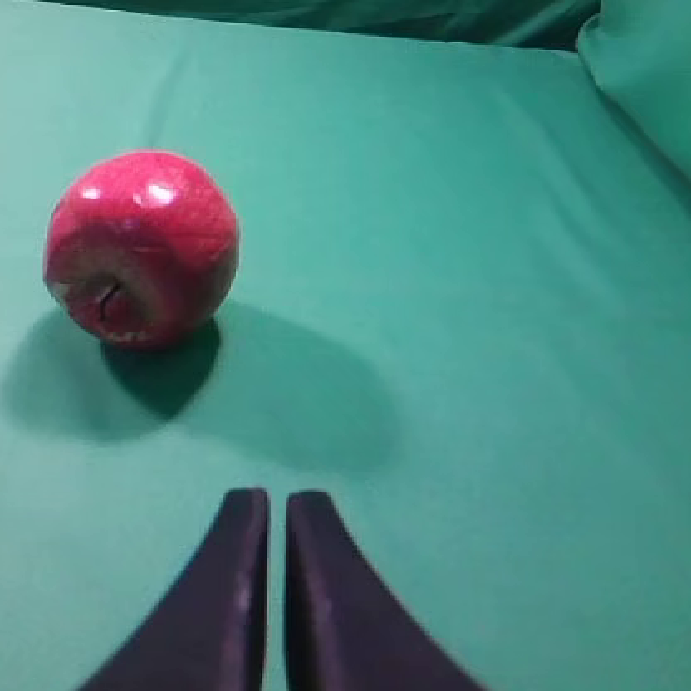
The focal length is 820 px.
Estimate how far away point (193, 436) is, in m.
0.314
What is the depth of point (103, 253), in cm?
30.4
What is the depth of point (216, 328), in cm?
36.5
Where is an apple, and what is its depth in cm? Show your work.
Location: (142, 256)
Endpoints: (66, 311), (217, 188)
Size in the image = √((217 − 66)² + (311 − 188)²) = 195 px
Real size ≈ 7.7 cm
Depth = focal length × real size / size in the image = 820 × 7.7 / 195 = 32.4 cm
